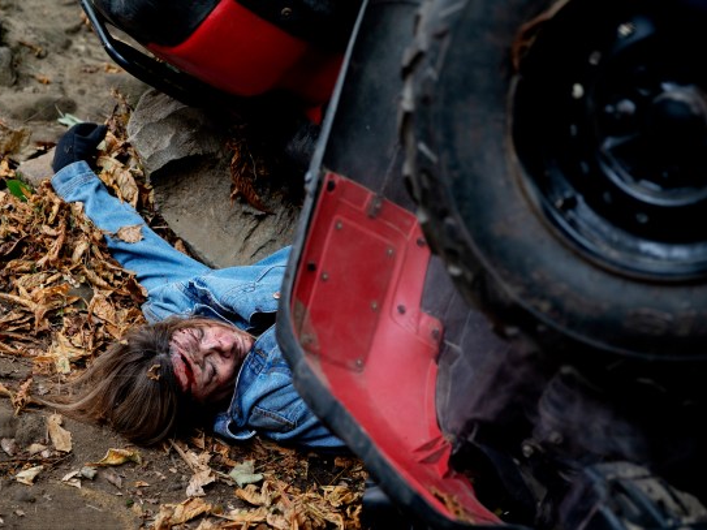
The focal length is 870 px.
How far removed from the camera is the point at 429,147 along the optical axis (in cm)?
180

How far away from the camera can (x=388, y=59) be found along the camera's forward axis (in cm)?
221

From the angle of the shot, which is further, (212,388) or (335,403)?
(212,388)

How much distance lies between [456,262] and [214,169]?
280cm

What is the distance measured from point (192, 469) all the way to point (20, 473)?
0.67 m

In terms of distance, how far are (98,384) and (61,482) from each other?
2.02 feet

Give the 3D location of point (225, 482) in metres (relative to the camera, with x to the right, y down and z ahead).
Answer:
(-0.49, 0.84, 3.37)

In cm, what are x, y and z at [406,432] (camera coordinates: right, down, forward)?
(14, 44, 227)

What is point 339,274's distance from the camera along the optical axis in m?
2.30

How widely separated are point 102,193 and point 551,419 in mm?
3091

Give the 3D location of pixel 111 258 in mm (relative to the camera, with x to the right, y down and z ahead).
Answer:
(-1239, -33, 4448)

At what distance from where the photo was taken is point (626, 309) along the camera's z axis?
5.60ft

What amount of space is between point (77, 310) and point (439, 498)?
2.51 metres

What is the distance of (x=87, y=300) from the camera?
4.19 m

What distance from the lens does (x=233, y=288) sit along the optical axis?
4183 millimetres

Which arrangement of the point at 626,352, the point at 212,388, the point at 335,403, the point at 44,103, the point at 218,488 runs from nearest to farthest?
the point at 626,352
the point at 335,403
the point at 218,488
the point at 212,388
the point at 44,103

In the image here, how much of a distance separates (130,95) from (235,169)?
3.86 ft

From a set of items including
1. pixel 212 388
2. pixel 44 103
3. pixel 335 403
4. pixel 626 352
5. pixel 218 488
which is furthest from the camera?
pixel 44 103

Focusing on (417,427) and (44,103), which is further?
(44,103)

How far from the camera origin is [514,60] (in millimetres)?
1721

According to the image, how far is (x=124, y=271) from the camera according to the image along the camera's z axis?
14.4 feet

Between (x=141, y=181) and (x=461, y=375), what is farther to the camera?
(x=141, y=181)

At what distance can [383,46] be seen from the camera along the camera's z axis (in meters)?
2.20
